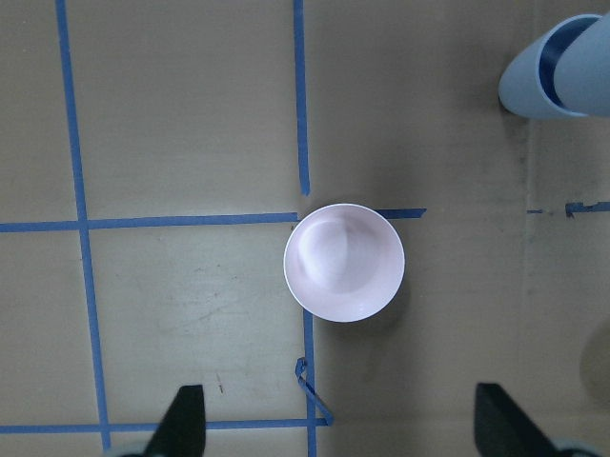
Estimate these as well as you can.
In this image, the depth of the spot at pixel [532, 233] is roughly 47 cm.
The actual distance between the spot at pixel [351, 356] and the spot at pixel [378, 400] is close to 6 cm.
From the spot at pixel [109, 423] to the spot at pixel [244, 28] it is 46 cm.
The depth at the spot at pixel [406, 192] is 47 cm.
From where the picture was taken, the spot at pixel [109, 423] is about 51 cm away.
The depth at the spot at pixel [213, 433] is 51 cm.
The spot at pixel [406, 192] lies at a distance from the spot at pixel [532, 233] of about 14 cm.
